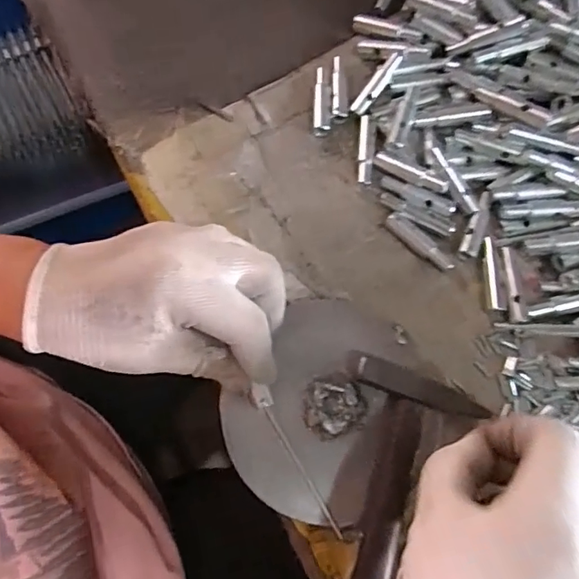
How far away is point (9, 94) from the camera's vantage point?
594 millimetres

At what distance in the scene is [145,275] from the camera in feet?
0.78

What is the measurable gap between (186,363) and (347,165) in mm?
175

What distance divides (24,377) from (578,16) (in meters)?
0.46

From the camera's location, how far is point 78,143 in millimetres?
627

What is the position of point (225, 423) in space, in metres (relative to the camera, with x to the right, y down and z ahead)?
(-0.036, 0.076, 0.285)

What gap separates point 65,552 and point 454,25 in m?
0.41

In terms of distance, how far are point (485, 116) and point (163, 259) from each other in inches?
9.56

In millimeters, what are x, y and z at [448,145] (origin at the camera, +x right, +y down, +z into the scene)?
(109, -100, 349)

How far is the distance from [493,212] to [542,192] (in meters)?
0.04

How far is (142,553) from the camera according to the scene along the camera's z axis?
0.33 metres

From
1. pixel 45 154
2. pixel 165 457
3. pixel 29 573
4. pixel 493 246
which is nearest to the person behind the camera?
pixel 29 573

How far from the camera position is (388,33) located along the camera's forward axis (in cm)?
36.1

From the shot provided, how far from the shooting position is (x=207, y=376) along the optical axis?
0.28 m

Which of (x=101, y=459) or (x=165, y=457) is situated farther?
(x=165, y=457)

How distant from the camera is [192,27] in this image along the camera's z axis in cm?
50.1

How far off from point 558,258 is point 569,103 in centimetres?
10.5

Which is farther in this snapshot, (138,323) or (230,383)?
(230,383)

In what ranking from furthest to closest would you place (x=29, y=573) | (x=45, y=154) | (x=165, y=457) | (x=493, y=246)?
(x=45, y=154)
(x=165, y=457)
(x=493, y=246)
(x=29, y=573)

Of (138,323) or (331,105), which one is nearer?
(138,323)

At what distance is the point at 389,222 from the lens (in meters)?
0.34

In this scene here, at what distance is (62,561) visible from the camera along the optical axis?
0.24 metres

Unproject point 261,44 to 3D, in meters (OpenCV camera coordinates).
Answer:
(-0.030, -0.258, 0.527)
